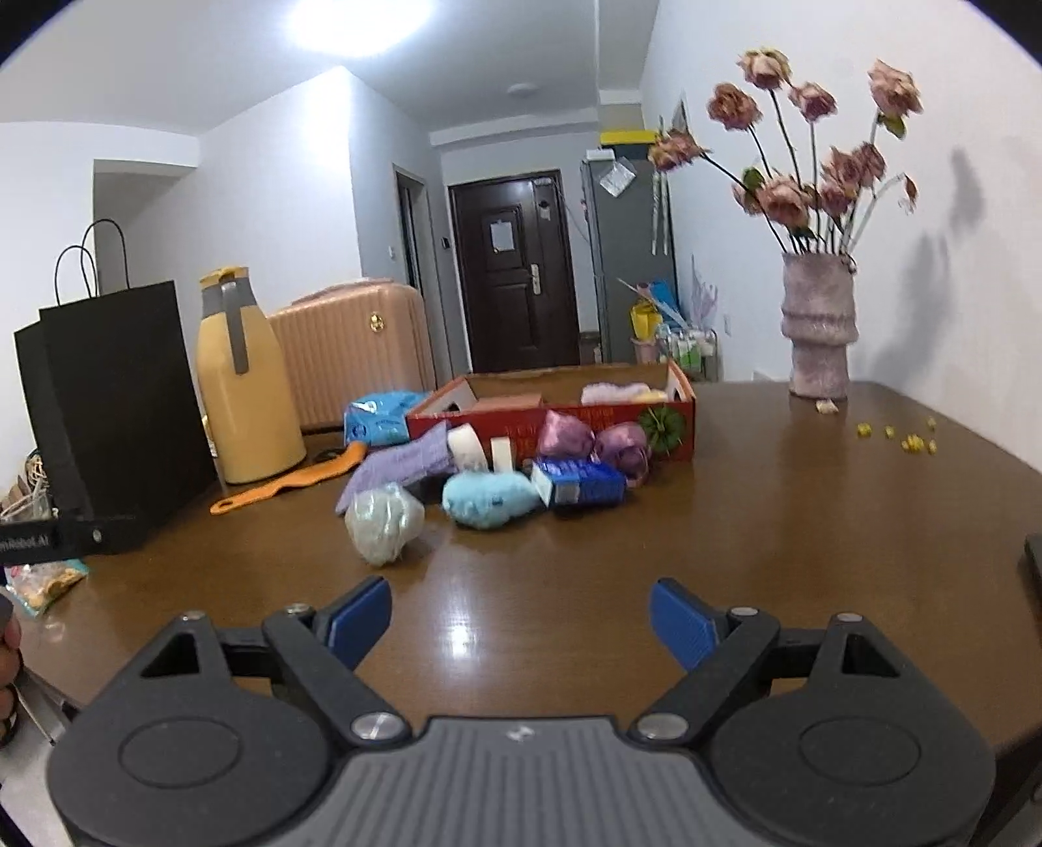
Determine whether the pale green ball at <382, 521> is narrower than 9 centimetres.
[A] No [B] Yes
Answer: B
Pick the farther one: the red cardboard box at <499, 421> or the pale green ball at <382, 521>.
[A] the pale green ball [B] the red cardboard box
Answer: B
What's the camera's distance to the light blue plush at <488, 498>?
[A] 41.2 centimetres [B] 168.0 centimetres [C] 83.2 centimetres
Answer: A
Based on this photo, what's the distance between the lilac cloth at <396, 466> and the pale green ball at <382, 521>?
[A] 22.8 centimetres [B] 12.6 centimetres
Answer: B
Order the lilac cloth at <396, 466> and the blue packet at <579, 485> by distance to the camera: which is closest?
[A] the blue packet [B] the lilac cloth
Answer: A
